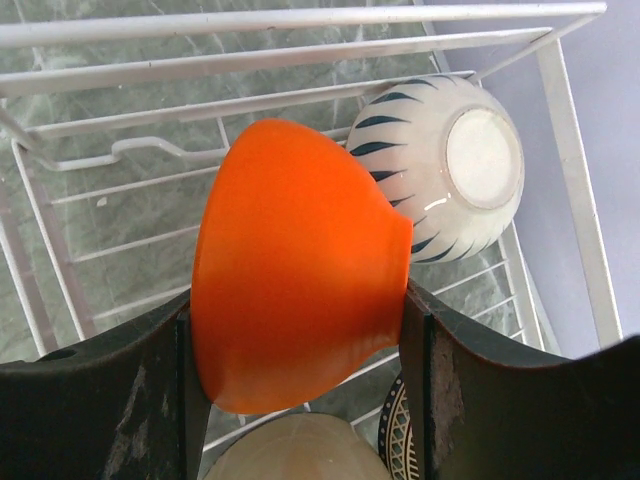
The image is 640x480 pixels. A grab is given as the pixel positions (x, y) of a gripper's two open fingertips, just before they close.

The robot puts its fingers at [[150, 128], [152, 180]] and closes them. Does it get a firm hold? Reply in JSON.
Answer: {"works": true}

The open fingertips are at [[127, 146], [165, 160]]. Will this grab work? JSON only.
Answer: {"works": false, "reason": "too_narrow"}

